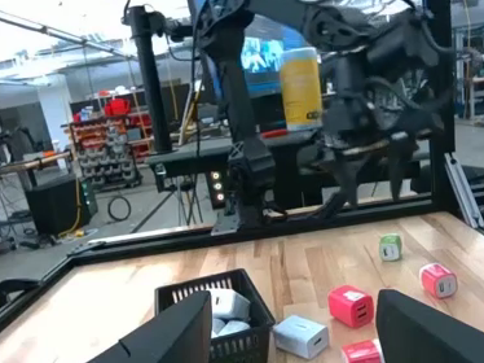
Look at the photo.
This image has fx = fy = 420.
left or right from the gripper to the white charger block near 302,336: Right
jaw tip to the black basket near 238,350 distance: 298 millimeters
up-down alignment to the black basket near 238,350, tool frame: Down: 182 millimeters
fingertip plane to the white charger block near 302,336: 260 millimeters
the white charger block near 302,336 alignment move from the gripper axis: Right: 32 millimeters, down: 184 millimeters
